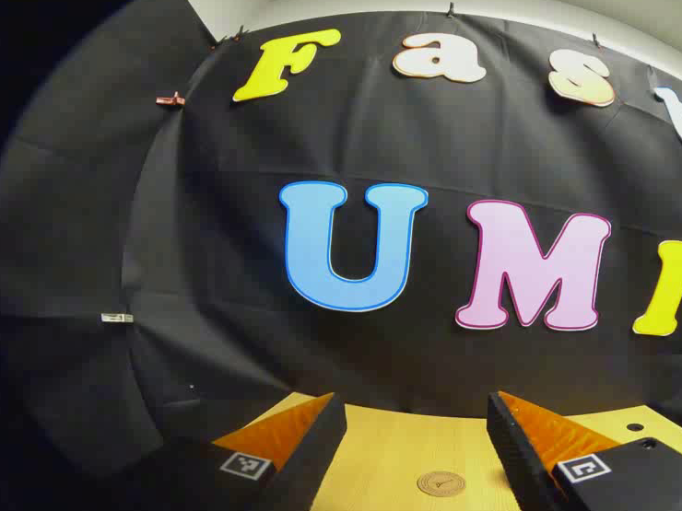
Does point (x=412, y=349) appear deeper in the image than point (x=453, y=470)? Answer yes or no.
Yes
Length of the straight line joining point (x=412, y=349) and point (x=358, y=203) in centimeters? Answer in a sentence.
In the real scene, point (x=412, y=349) and point (x=358, y=203) are separated by 39.4 cm, point to point.
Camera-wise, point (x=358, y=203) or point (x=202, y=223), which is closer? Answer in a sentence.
In the comparison between point (x=358, y=203) and point (x=202, y=223), the closer to the camera is point (x=358, y=203).
